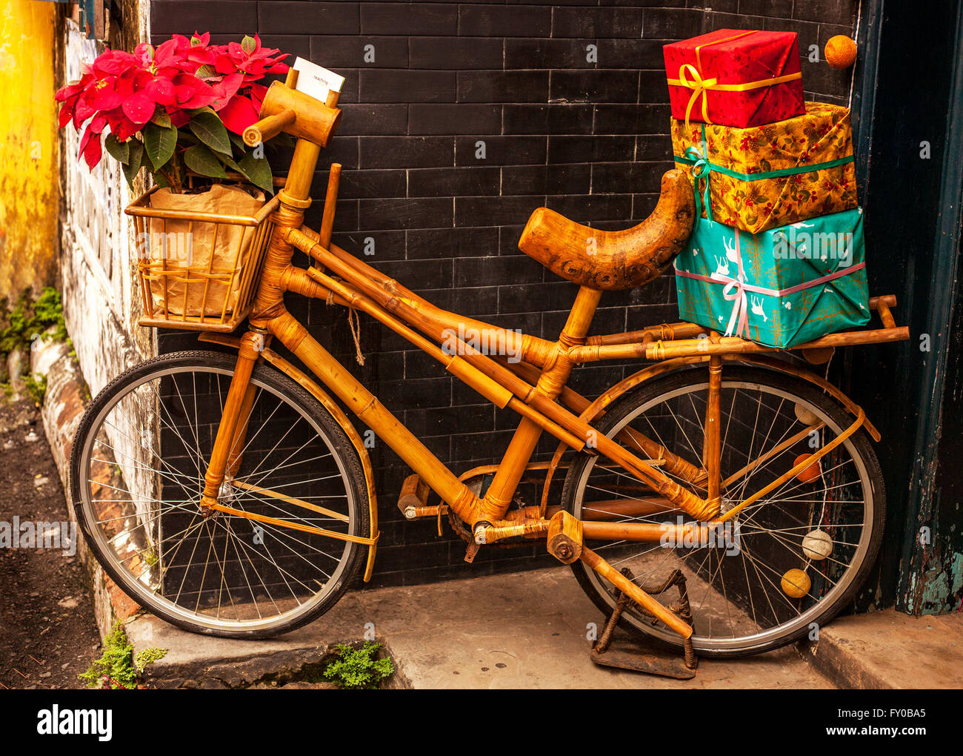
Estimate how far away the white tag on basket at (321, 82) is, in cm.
340.2
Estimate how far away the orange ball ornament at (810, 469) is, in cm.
369.3
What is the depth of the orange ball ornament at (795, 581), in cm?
373.8
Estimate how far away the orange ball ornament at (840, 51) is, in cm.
337.3
